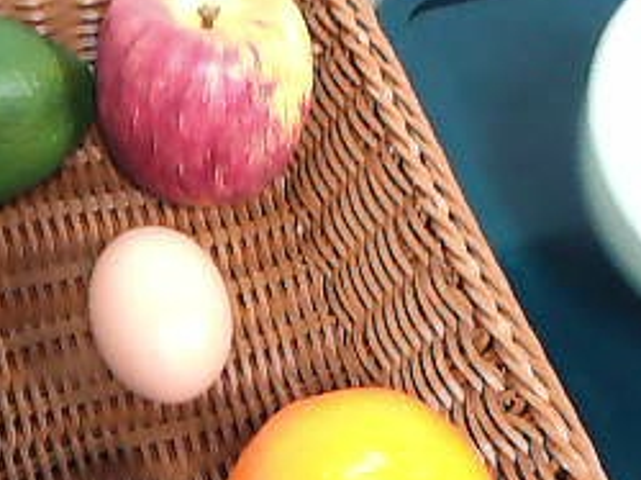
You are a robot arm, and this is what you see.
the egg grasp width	4.3 cm
